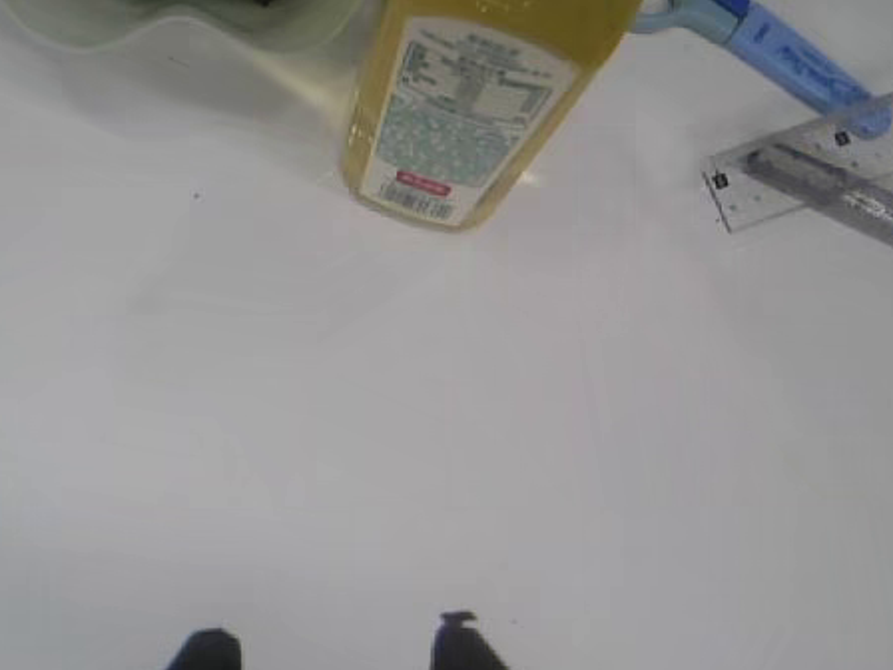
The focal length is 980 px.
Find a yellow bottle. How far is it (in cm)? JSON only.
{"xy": [469, 76], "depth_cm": 24.6}
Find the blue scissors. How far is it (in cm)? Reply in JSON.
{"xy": [798, 60], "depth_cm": 36.3}
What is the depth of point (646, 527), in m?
0.35
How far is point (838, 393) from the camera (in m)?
0.36
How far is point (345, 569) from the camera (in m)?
0.33
